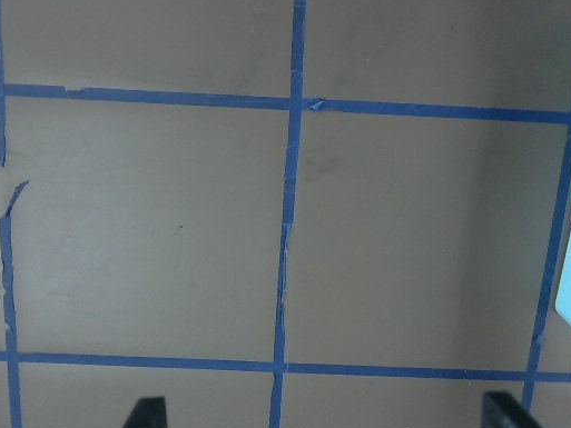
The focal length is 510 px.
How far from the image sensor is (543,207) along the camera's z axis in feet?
1.490

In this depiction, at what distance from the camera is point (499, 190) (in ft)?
1.477

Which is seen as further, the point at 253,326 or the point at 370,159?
the point at 253,326

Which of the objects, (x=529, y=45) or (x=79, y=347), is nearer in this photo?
(x=529, y=45)

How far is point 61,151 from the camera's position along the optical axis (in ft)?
1.438

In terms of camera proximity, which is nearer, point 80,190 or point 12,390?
point 80,190

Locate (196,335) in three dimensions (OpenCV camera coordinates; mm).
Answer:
(-82, 112, 476)

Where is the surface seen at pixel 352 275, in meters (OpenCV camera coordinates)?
(0.060, 0.055, 0.465)

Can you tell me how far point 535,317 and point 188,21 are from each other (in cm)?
40.5

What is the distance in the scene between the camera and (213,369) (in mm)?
484

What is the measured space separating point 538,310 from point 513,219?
92 millimetres

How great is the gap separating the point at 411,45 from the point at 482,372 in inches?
12.18

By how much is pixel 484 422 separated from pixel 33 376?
458mm

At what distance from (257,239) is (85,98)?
0.615ft

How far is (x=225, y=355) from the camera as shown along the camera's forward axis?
48.1cm

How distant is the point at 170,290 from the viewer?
1.530 feet

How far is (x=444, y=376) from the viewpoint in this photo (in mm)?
487

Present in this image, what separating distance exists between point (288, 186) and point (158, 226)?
0.120m

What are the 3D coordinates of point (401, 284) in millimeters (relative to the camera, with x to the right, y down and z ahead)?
(105, 64, 468)

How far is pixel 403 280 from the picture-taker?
467 millimetres

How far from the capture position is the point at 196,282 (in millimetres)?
465
